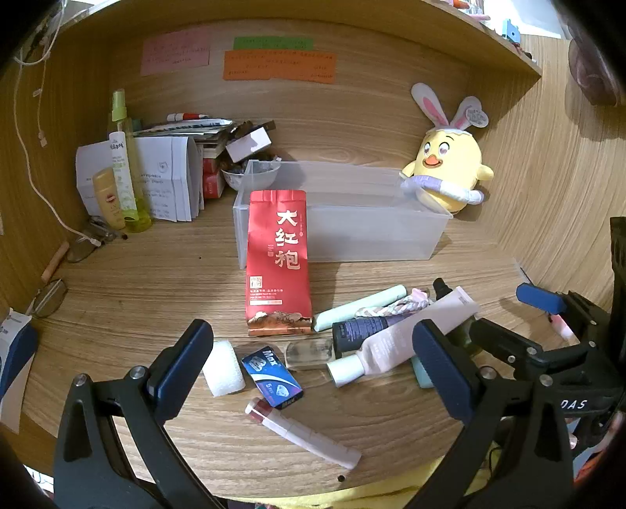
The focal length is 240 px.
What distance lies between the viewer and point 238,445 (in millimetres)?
122

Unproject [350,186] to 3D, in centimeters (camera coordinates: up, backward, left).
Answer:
(11.2, -39.0, -6.5)

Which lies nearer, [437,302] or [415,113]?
[437,302]

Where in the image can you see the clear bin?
(353, 234)

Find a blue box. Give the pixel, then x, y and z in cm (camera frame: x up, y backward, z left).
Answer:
[272,376], at (-9.3, -16.3, 3.0)

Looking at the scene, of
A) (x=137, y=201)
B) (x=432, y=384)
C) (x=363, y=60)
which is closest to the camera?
(x=432, y=384)

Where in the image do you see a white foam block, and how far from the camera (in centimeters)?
(223,367), 14.1 centimeters

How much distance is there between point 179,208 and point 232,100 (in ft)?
0.753

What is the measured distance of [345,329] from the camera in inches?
7.24

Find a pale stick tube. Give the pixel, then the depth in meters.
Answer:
(305, 435), 0.124 meters

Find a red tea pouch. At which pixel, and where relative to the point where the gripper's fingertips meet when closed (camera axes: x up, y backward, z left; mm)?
[278,261], offset (28, -80, 29)

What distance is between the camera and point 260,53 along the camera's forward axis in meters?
0.318

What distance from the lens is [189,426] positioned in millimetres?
125

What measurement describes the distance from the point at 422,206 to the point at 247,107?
1.174 feet

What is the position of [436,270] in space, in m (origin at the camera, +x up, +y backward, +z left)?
(-0.023, -0.296, -0.170)

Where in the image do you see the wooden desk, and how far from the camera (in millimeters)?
(155,274), 242 millimeters

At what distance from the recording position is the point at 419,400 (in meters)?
0.156

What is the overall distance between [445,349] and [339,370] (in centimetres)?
10.1

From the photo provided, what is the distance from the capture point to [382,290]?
260 millimetres

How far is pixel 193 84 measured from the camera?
329 mm

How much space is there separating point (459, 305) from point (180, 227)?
1.215 ft

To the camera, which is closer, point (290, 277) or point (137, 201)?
point (290, 277)

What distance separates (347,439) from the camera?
13.2 cm
